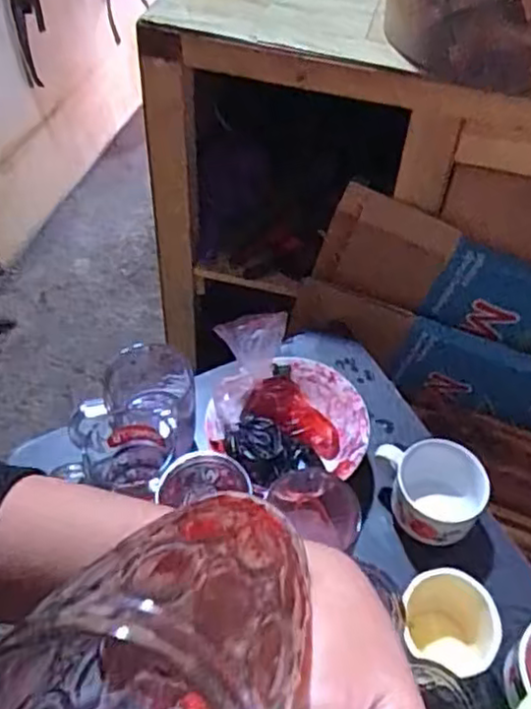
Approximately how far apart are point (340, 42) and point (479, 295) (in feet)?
1.066

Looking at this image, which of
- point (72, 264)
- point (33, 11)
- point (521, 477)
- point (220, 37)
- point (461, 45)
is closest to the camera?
point (461, 45)

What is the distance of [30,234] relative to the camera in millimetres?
1843

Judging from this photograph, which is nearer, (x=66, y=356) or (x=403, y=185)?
(x=403, y=185)

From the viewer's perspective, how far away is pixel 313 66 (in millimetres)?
662

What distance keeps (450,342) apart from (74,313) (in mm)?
1214

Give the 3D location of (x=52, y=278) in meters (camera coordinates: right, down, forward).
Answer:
(-0.570, -0.211, 1.840)

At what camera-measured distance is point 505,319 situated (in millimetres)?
790

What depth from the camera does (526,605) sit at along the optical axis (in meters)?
0.624

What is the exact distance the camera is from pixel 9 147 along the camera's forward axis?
176.4cm

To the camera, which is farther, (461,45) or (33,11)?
(33,11)

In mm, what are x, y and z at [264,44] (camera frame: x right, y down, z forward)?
(-1, -313, 657)

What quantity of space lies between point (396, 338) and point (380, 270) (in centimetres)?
10.0

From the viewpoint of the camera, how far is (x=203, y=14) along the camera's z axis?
0.688m

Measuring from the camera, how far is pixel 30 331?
1.777 metres

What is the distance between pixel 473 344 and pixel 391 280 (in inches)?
5.31

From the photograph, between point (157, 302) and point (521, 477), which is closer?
point (521, 477)

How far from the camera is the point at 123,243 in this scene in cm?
190.7

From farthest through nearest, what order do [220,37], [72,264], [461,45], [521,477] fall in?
1. [72,264]
2. [521,477]
3. [220,37]
4. [461,45]

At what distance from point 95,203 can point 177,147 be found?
128.6 centimetres

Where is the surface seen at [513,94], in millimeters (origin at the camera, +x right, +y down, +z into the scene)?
(237, -249, 611)

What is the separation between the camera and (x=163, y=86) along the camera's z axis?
0.744m

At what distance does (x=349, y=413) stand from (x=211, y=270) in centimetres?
31.2
